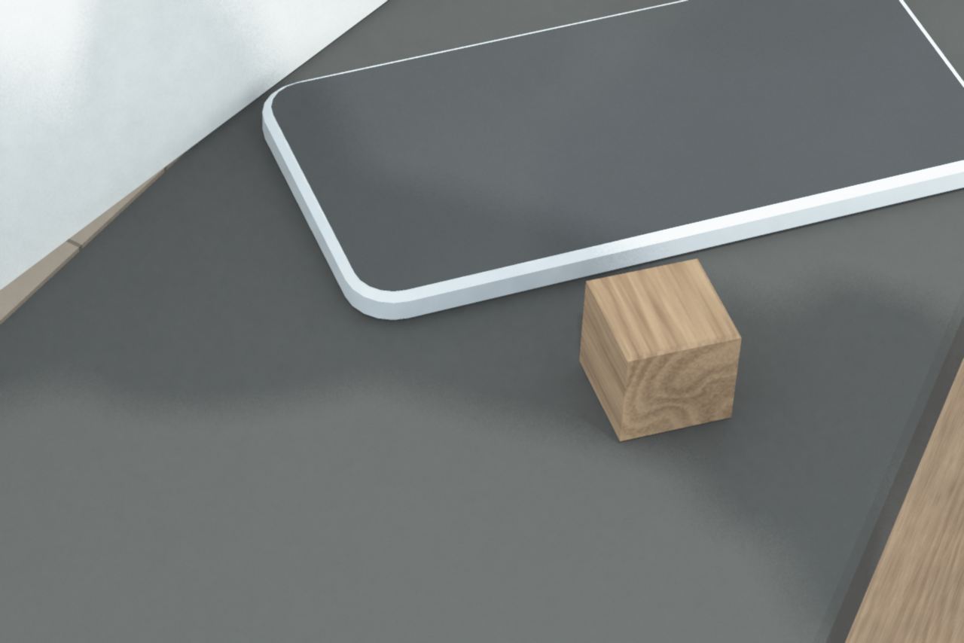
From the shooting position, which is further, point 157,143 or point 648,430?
point 157,143

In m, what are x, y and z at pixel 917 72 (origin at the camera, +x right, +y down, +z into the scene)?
(0.101, -0.058, 0.776)

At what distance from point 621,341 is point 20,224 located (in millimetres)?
134

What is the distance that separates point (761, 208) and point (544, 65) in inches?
2.63

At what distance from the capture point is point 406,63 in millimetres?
771

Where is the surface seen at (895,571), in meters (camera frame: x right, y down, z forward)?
(0.241, 0.146, 1.949)

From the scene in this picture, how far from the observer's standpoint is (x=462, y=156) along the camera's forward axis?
748mm

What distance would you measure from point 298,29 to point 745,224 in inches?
4.55

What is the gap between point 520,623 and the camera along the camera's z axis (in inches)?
26.00

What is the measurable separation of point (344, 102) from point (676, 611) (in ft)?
0.53

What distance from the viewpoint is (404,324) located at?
2.363 feet

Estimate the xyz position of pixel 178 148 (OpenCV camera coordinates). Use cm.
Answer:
(-6.8, -3.9, 75.4)

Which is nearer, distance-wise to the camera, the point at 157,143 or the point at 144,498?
the point at 144,498

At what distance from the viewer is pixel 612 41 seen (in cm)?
78.0

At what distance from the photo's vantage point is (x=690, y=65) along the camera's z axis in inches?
30.50

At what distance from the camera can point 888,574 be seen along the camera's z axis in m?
1.95

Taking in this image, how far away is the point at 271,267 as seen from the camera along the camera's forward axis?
73.2 centimetres

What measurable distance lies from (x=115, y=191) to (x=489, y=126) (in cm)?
8.6

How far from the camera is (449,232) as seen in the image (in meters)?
0.73

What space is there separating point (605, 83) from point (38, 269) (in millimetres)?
139

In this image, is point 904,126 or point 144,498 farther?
point 904,126
